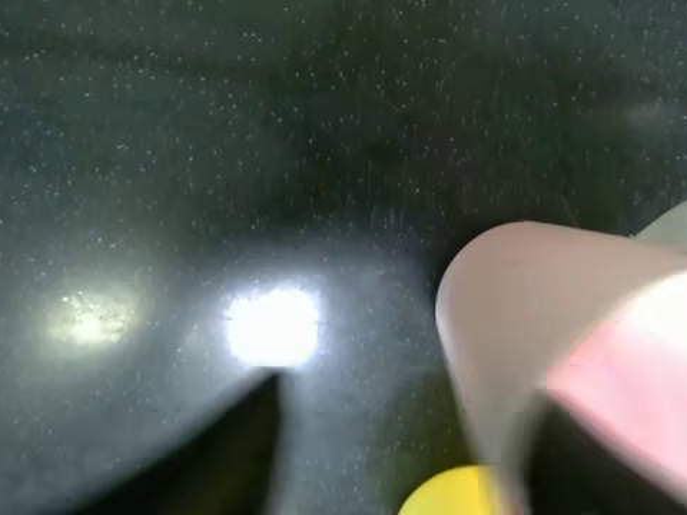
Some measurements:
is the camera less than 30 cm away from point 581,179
Yes.
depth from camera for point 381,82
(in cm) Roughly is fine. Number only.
15
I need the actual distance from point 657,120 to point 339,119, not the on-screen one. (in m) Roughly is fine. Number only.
0.13
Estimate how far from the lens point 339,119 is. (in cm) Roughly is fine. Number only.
15
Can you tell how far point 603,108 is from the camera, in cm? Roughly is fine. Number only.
17
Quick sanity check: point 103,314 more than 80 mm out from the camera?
Yes.
